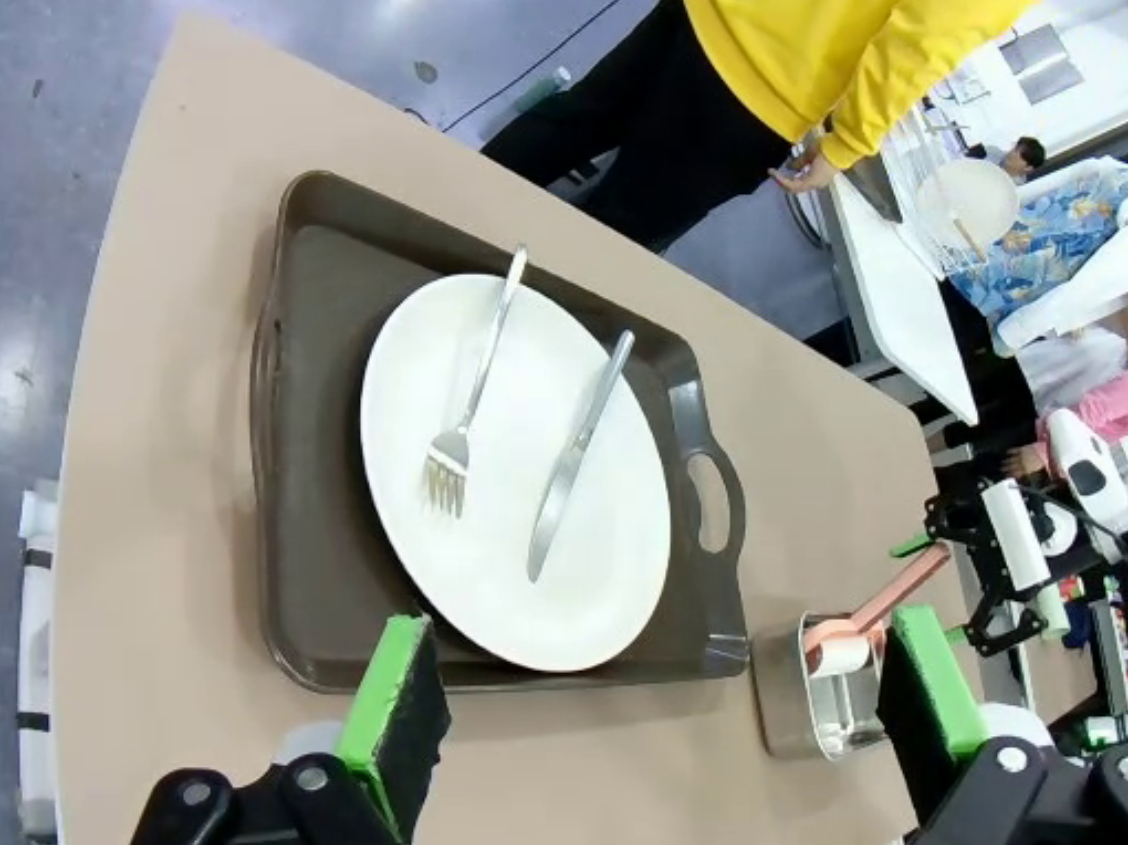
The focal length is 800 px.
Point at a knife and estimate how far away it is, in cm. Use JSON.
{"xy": [567, 470], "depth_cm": 52.3}
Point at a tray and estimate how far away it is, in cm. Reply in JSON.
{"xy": [354, 253], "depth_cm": 45.6}
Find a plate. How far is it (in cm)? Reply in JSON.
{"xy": [571, 620], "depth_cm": 47.6}
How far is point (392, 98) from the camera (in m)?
1.767
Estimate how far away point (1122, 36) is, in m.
4.368
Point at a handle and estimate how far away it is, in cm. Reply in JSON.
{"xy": [523, 255], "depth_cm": 51.2}
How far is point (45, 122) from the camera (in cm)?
102.5
